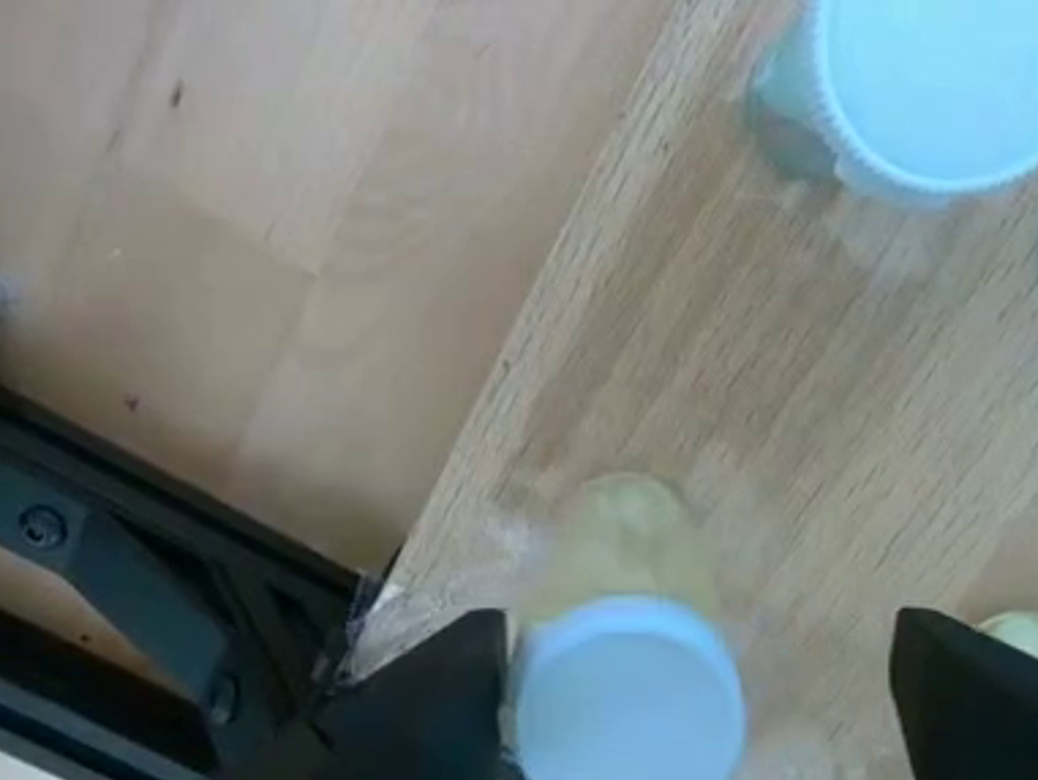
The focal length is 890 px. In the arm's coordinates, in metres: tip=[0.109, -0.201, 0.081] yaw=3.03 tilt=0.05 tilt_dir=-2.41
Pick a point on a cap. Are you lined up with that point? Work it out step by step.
Cap: pixel (625, 694)
Going straight down, the gripper lands at: (694, 652)
Gap right in the picture ≈ -0.009 m
Gap up in the picture ≈ 0.000 m
Picture right, in the arm's axes = (cos(yaw), sin(yaw)) = (cos(3.03), sin(3.03)) = (-0.994, 0.111)
Picture up, in the arm's axes = (-sin(yaw), cos(yaw)) = (-0.111, -0.994)
Move = gap right × picture right + gap up × picture up = -0.009 × (-0.994, 0.111) + 0.000 × (-0.111, -0.994) = (0.009, -0.001) m
Goal = tip + move = (0.109, -0.201) + (0.009, -0.001) = (0.118, -0.202) m
Length of the move = √(0.009² + (-0.001)²) = 0.009 m
Lined up (within 0.02 m)? 0.009 < 0.02, so yes
